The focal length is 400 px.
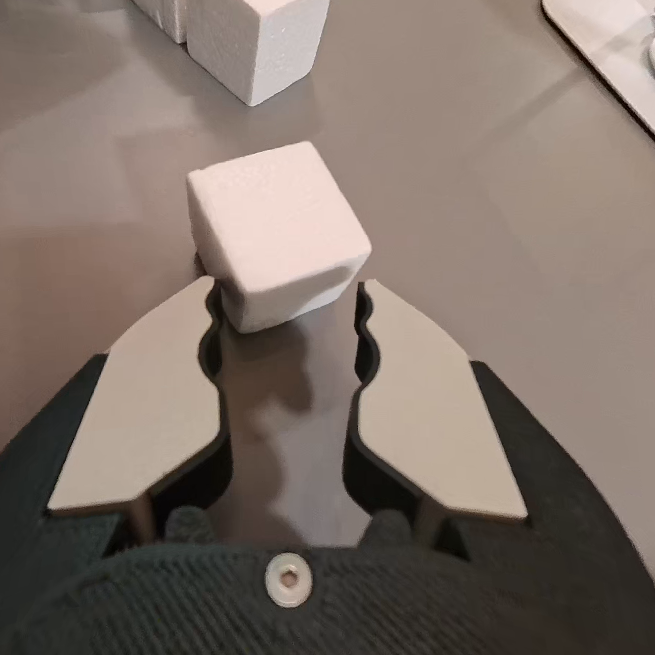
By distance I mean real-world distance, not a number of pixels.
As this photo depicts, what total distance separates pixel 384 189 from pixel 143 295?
0.13m

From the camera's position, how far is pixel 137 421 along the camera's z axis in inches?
2.93

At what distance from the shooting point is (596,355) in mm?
211

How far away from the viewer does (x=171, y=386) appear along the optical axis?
0.272 ft

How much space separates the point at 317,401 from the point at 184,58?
195 millimetres

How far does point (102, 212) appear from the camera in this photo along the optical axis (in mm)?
163

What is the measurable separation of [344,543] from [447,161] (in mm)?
199

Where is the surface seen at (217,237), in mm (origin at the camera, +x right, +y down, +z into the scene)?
(-36, -29, 123)

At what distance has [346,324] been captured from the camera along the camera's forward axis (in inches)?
7.06

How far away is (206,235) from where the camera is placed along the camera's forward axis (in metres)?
0.14

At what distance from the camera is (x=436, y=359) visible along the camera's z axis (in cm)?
9.7

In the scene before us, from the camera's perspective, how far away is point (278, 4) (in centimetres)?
16.2

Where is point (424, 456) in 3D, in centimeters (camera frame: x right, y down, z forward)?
(1.7, 2.3, 7.4)

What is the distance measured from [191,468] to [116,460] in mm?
13

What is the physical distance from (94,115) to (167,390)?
16.9 cm

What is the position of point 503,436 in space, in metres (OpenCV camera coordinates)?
(0.033, 0.020, 0.080)

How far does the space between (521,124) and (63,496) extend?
0.30 m

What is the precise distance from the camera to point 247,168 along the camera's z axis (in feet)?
0.43
